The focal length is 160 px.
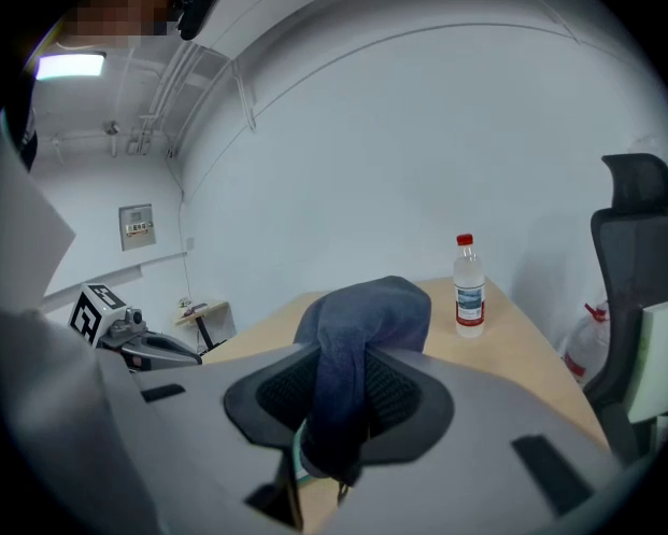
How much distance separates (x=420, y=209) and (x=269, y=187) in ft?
3.136

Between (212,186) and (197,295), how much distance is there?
1.525m

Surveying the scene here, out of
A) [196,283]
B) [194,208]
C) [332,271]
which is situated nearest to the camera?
[332,271]

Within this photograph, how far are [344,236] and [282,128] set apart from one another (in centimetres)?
86.5

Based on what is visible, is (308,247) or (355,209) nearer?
(355,209)

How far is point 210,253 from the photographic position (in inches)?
64.88

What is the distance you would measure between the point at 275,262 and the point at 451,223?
1.080 metres

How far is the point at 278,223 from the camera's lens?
1.046m

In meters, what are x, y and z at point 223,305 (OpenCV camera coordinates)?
(-1.287, 0.439, 1.657)

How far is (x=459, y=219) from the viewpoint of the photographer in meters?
0.563

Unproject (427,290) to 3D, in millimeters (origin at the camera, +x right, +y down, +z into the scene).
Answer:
(373, 91, 589)

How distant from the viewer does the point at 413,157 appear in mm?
590

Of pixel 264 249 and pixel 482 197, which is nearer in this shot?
pixel 482 197

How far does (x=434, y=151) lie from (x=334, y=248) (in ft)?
2.238

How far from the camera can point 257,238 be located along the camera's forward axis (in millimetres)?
1175

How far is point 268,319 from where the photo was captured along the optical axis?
74.3 centimetres

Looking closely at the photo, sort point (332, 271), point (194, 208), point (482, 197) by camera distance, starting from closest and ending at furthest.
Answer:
1. point (482, 197)
2. point (332, 271)
3. point (194, 208)

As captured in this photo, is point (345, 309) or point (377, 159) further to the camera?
point (377, 159)

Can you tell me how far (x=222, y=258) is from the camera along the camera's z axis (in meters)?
1.517

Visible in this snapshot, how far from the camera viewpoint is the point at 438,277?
0.661 metres

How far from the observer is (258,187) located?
106.6 centimetres

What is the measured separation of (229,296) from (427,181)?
6.508ft

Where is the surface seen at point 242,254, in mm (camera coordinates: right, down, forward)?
(-802, -112, 1315)
